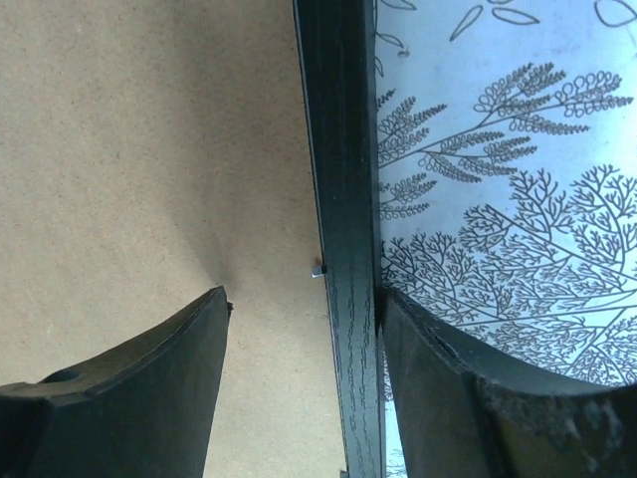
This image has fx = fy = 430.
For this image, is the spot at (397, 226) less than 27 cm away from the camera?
Yes.

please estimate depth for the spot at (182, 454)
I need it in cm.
Around 9.5 cm.

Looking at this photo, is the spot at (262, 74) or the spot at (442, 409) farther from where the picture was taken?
I'd go with the spot at (262, 74).

